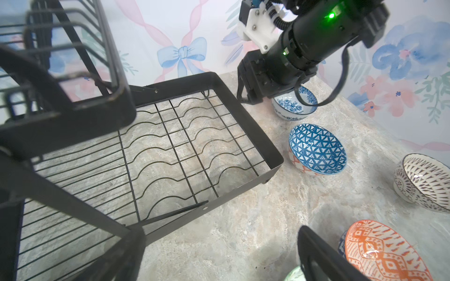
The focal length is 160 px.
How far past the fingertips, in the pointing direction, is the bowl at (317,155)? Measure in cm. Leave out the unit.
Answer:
24.8
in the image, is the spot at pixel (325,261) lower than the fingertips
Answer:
yes
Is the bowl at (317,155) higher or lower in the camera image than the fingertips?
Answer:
higher
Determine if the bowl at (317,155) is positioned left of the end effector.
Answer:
no
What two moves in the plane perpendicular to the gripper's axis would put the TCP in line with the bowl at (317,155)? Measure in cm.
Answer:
right 22.6 / down 9.5
